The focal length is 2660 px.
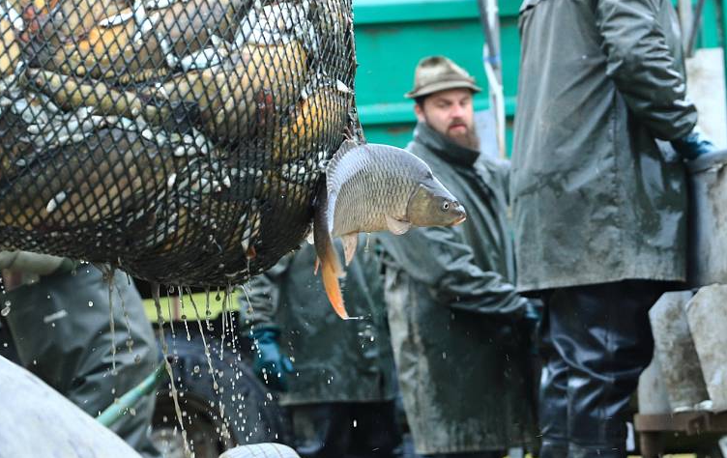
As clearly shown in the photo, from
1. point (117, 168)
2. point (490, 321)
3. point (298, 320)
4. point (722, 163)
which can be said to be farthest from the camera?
point (298, 320)

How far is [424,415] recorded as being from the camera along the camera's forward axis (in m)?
11.2

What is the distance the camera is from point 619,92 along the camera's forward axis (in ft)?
31.1

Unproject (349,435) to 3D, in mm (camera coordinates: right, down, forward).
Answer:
(-71, 1049, 13544)

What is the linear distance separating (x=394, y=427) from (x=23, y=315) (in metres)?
3.60

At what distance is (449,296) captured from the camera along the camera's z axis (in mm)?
11043

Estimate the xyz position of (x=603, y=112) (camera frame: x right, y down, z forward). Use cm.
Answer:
(86, -42, 950)

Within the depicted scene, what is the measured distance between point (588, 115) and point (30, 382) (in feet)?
22.4

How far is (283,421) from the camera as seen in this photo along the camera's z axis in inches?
553

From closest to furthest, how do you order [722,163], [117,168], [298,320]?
[117,168], [722,163], [298,320]

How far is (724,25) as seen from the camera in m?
15.1

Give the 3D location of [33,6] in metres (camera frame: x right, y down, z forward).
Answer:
(-0.49, -0.33, 3.92)

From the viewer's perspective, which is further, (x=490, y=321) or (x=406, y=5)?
(x=406, y=5)

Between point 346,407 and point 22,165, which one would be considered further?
point 346,407

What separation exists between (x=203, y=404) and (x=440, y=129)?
3.00 meters

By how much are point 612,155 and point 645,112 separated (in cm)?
24

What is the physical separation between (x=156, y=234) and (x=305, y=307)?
926cm

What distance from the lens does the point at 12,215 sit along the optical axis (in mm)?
4082

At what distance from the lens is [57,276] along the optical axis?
35.4 feet

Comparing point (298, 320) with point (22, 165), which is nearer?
point (22, 165)

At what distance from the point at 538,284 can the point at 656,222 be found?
21.4 inches

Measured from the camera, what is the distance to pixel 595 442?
940 cm

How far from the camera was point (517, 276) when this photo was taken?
33.0 ft
